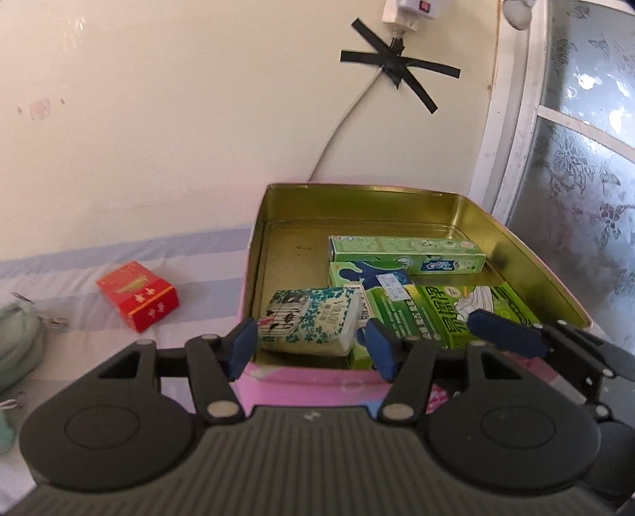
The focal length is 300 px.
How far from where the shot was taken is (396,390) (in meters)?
0.068

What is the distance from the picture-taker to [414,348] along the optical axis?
9.1 cm

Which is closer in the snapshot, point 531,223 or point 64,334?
point 64,334

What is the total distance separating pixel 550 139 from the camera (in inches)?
14.98

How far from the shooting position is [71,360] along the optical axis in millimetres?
191

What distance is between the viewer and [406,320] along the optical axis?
0.757 ft

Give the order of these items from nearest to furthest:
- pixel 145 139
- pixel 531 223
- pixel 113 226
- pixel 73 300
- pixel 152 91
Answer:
pixel 73 300 → pixel 152 91 → pixel 145 139 → pixel 113 226 → pixel 531 223

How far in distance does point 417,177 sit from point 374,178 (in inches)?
3.53

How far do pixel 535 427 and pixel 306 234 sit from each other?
365 millimetres

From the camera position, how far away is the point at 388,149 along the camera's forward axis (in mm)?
436

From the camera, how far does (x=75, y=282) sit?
276 mm

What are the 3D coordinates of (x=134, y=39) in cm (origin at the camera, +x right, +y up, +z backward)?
(-20.7, 25.6, -23.0)

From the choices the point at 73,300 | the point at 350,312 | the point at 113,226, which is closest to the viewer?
the point at 350,312

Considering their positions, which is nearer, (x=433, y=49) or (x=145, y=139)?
(x=145, y=139)

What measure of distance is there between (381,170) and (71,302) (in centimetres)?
47.1

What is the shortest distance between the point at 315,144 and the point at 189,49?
0.217 meters

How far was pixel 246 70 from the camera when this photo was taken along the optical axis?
0.305 m

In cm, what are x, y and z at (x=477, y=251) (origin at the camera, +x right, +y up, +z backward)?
(20.9, 0.9, -33.2)

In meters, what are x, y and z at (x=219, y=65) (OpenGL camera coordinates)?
(-0.110, 0.232, -0.291)

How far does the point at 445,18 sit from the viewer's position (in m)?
0.327

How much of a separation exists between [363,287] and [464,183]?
1.359 feet

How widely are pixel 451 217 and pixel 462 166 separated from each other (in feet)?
0.523

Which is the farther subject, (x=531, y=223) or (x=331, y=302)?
(x=531, y=223)
